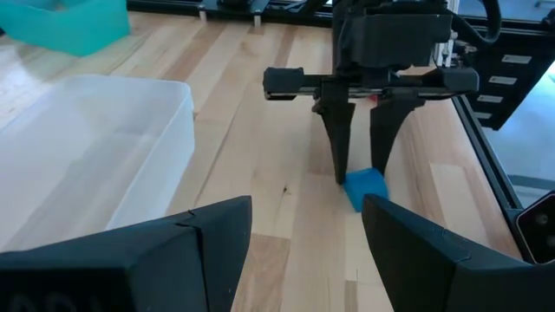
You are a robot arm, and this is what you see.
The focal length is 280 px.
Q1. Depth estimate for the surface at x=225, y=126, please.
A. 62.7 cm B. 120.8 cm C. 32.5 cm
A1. C

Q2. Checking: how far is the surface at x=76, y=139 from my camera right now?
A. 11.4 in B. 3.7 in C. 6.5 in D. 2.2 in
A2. A

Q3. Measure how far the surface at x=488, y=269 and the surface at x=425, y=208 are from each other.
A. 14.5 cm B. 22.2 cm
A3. B

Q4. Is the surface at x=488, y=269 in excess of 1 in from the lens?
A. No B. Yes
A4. B

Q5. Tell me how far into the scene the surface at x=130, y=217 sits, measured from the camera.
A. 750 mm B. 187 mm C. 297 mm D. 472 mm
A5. B

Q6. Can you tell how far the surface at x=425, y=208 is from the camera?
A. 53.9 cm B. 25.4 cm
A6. B

